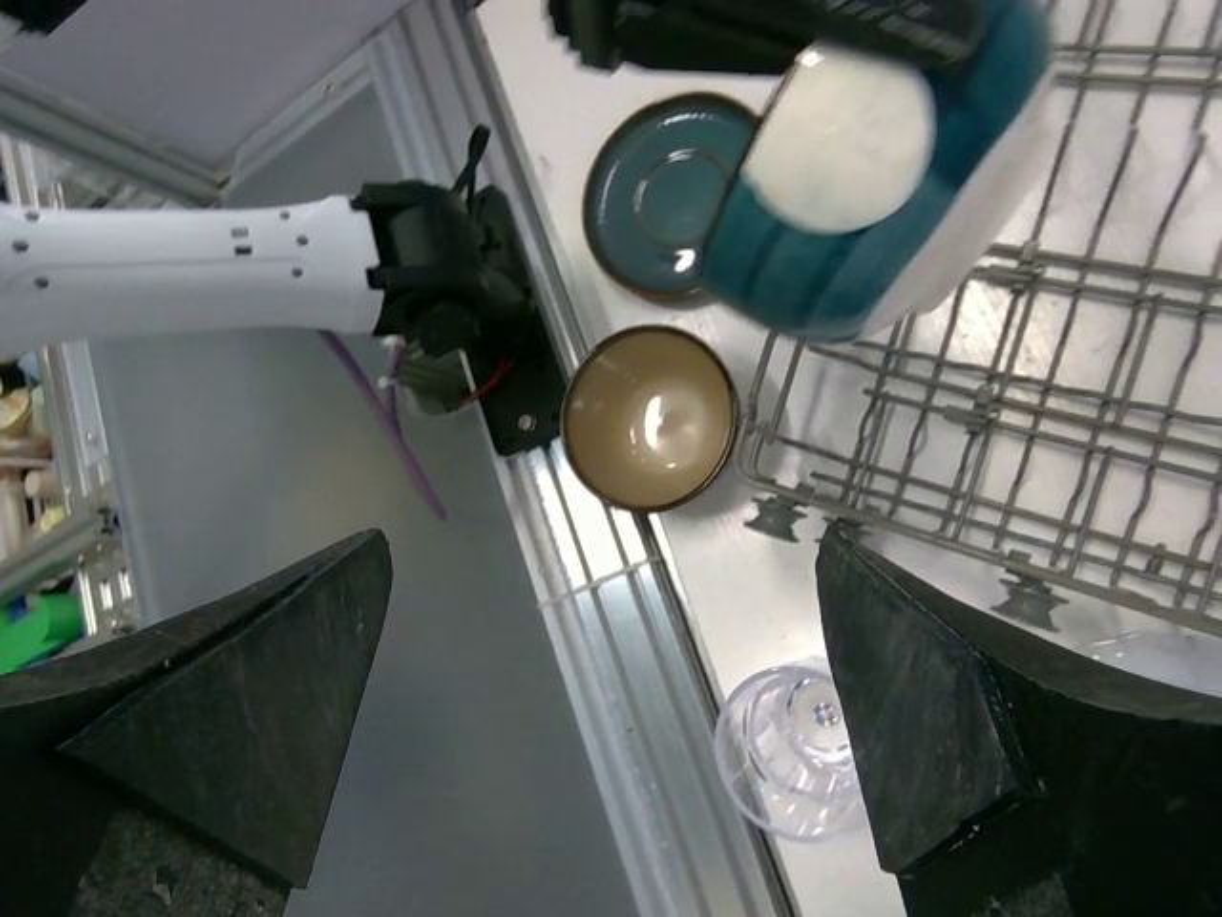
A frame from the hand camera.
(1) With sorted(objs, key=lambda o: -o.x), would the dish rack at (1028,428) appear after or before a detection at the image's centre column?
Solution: Before
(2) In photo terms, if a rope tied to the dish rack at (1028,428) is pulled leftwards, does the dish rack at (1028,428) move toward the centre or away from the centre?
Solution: Toward the centre
